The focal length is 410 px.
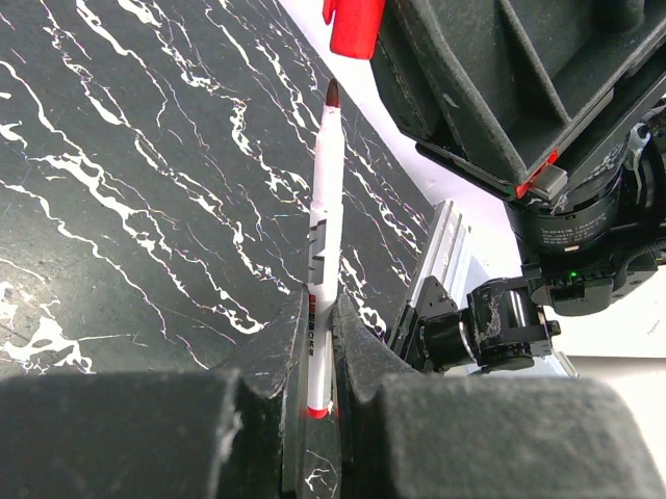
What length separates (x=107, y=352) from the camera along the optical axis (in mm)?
252

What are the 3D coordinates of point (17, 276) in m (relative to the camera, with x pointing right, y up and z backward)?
(-0.178, -0.014, -0.233)

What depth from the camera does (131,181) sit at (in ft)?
0.998

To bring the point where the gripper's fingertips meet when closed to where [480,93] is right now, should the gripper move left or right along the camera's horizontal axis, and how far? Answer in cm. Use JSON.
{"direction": "right", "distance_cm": 4.6}

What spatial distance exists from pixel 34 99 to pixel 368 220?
348mm

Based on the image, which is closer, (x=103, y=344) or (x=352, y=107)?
(x=103, y=344)

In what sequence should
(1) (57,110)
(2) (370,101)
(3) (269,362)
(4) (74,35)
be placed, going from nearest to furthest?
(3) (269,362)
(1) (57,110)
(4) (74,35)
(2) (370,101)

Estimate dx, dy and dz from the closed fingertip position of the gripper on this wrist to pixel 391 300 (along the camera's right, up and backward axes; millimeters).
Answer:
(79, -39, -332)

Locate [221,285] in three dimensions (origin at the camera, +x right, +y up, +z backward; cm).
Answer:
(-8.4, -2.7, -32.7)

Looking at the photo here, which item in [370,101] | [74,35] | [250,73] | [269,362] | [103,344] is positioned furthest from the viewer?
[370,101]

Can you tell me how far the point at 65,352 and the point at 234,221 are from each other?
16.7cm

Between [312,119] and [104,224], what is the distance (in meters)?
0.298

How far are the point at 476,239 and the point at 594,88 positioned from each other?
2.026 feet

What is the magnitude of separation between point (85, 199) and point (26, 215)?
37 millimetres

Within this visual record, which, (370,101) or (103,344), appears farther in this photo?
(370,101)

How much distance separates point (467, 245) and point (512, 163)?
1.933 ft

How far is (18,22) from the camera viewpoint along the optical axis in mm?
287

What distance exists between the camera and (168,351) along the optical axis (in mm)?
278

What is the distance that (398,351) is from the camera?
0.451m

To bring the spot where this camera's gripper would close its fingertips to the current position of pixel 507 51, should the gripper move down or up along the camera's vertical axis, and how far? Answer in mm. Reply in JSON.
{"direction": "up", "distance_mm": 76}

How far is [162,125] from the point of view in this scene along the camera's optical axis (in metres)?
0.343

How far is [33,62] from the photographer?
284mm

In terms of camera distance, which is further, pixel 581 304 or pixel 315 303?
pixel 581 304

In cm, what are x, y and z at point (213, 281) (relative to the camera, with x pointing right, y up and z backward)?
(-8.9, -2.3, -32.4)

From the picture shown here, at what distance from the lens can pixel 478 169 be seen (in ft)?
0.469

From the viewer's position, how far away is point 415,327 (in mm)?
479

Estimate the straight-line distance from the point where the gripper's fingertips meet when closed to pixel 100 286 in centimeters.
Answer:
18.3
